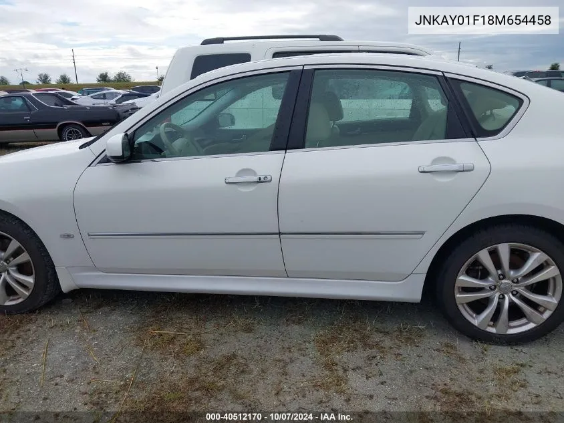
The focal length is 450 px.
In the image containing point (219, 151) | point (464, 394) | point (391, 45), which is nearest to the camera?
point (464, 394)

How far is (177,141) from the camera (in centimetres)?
277

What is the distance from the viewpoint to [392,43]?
4898mm

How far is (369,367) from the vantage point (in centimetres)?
250

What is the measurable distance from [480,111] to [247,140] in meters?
1.33

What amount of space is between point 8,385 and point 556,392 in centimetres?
289

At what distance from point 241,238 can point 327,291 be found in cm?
61

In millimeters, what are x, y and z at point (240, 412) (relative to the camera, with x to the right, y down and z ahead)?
(-203, 992, 2207)

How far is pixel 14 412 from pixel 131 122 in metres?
1.69

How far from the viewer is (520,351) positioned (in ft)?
8.58

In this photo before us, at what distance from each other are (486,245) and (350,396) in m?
1.11

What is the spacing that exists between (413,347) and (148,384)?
5.04 feet

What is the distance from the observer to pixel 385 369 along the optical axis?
8.15 ft

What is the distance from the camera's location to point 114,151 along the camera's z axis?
259 cm

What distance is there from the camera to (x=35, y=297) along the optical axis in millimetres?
3060

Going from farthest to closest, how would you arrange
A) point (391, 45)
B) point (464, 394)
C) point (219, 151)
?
1. point (391, 45)
2. point (219, 151)
3. point (464, 394)

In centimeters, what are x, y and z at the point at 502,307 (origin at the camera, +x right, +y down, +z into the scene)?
(128, 56, 260)

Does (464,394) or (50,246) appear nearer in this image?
(464,394)

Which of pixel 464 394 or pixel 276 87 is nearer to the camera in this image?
pixel 464 394

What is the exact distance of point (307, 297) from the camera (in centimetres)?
275

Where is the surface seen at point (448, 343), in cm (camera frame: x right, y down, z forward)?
(100, 79, 269)

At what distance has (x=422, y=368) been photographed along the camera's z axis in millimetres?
2480
